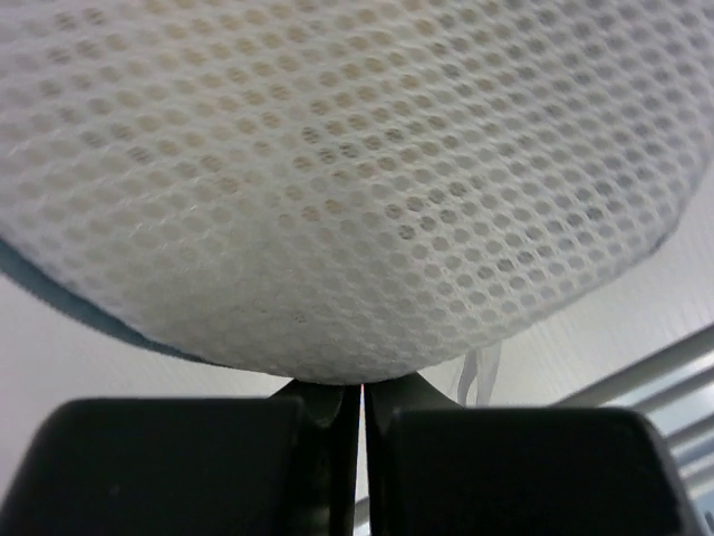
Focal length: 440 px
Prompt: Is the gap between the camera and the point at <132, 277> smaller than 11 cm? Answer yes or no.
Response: yes

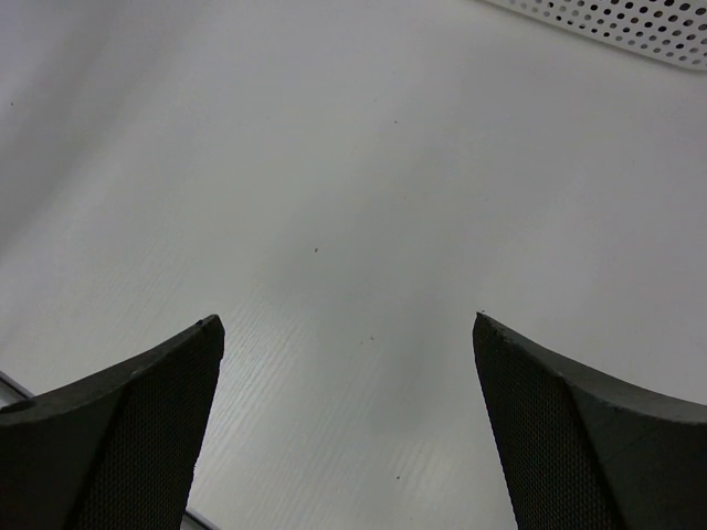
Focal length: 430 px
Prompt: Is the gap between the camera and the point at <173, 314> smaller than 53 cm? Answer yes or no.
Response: yes

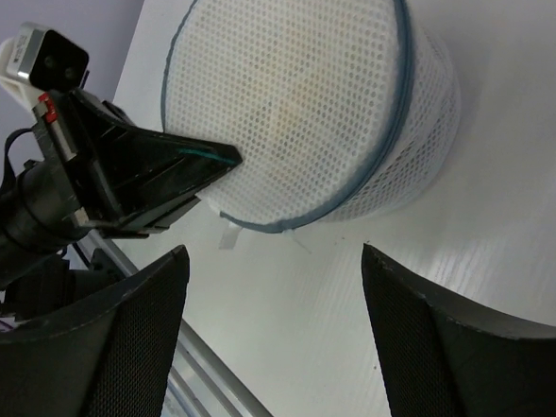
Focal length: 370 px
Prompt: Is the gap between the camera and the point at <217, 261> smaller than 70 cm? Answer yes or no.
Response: yes

